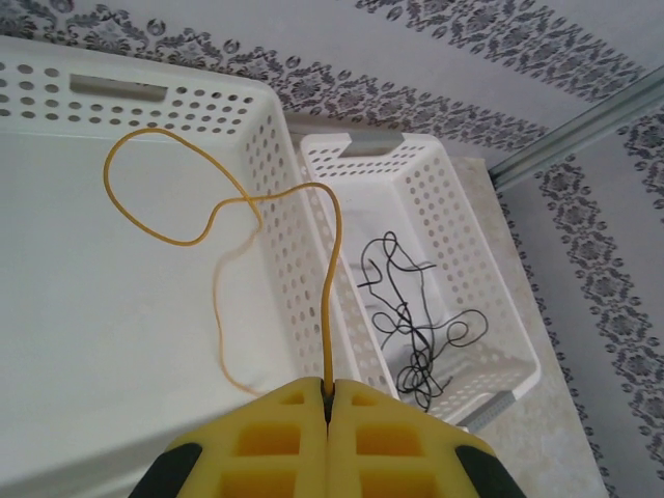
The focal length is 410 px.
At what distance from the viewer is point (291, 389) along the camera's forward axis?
0.276 ft

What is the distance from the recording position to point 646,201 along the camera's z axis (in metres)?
0.571

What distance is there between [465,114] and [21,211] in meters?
0.495

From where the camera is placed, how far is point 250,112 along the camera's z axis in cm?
37.8

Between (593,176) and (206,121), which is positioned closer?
(206,121)

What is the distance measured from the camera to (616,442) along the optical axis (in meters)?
0.611

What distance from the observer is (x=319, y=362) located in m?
0.342

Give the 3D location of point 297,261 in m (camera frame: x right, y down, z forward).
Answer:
(-0.024, 0.008, 0.357)

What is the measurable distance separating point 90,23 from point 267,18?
0.127 m

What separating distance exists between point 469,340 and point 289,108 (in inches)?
13.41

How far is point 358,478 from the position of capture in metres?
0.056

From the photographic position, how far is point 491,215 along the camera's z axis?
645mm

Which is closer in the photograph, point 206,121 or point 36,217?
point 36,217

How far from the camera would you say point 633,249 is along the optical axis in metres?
0.586

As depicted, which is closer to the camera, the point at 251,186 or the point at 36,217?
the point at 36,217

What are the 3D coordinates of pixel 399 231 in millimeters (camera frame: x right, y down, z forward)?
(93, -26, 510)

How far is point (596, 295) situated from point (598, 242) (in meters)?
0.082

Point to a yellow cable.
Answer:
(327, 301)
